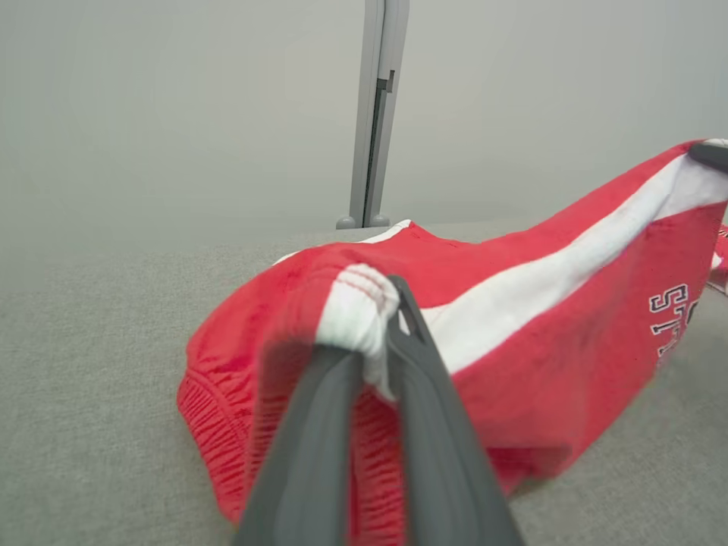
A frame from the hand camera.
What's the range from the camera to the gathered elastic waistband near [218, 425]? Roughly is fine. 18 cm
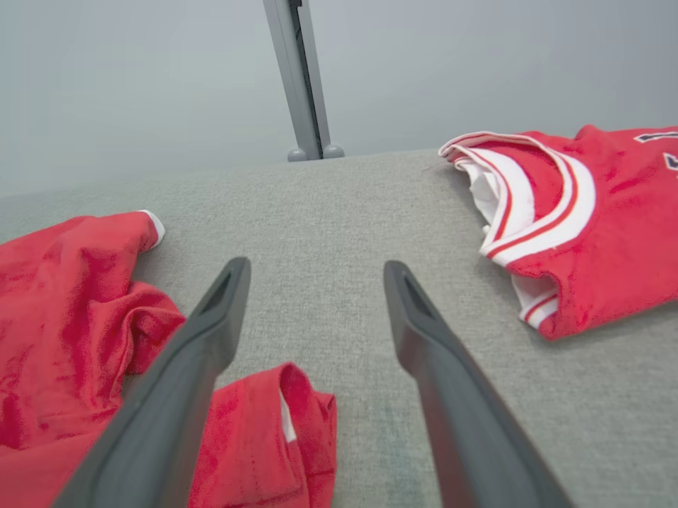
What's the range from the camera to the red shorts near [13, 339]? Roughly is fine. 17 cm
